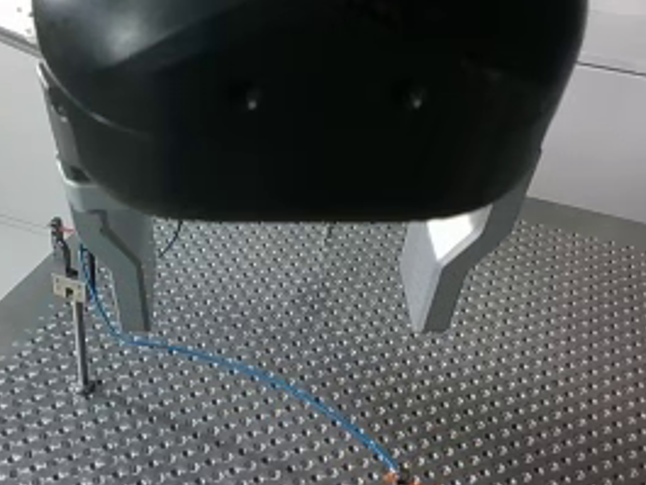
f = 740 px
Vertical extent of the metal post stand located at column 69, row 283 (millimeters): 160
